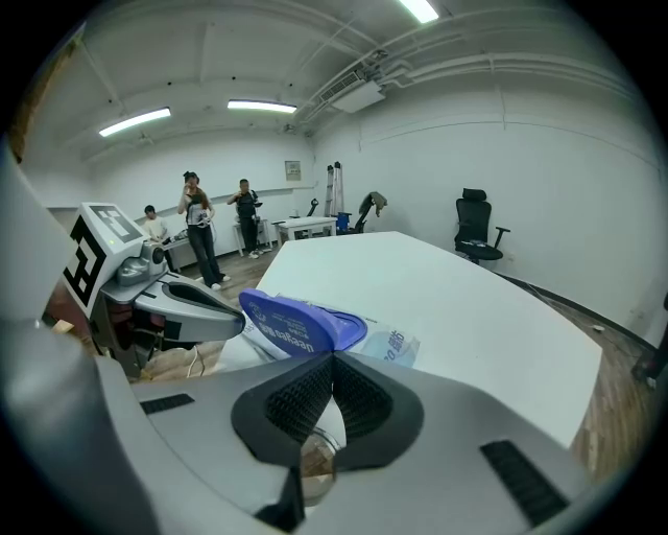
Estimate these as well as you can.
> Camera distance of the surface at (209,281)? Measure in meters.
Around 1.93 metres.
> Which is the more faraway one, the surface at (390,154) or the surface at (349,183)?
The surface at (349,183) is the farther one.
> Between the surface at (374,206) and the surface at (209,281), how far is it? Measure in meters.
It comes to 3.27 metres.
> Please identify which of the surface at (374,206) and the surface at (346,317) is nearest the camera.
The surface at (346,317) is in front.
> Depth reading at the surface at (236,247)? Measure in meters.
Its depth is about 3.53 metres.
